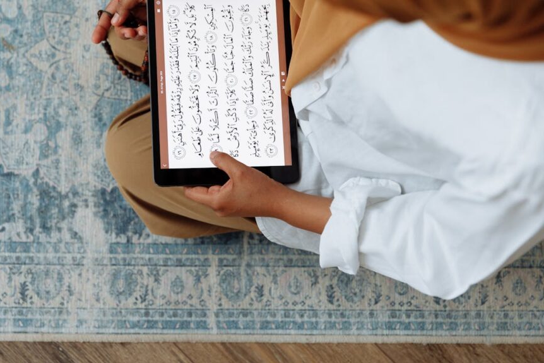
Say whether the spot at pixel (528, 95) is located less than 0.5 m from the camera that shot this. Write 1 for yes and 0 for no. 0
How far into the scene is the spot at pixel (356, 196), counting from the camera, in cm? Roughly 82 cm from the viewpoint.
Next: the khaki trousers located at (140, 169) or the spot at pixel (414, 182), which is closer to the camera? Going with the spot at pixel (414, 182).
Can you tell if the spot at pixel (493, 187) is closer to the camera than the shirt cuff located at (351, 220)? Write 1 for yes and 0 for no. 1
